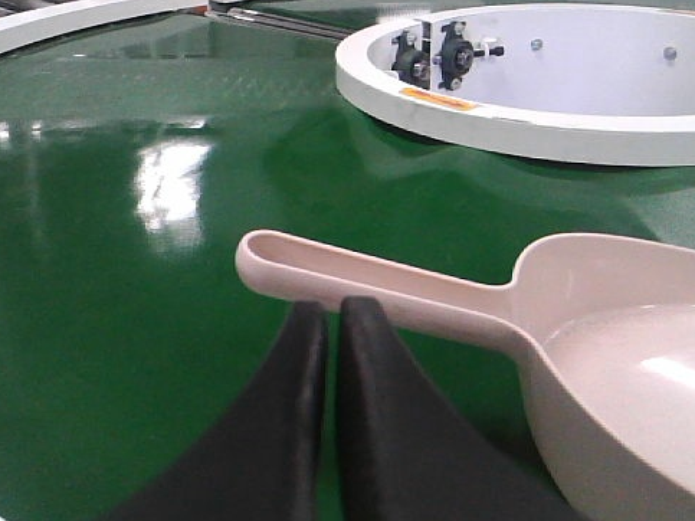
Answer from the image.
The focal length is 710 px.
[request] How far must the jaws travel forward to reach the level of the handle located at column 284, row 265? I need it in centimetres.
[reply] 15.4cm.
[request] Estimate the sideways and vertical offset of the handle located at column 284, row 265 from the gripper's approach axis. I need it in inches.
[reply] 0.6in left / 2.8in down.
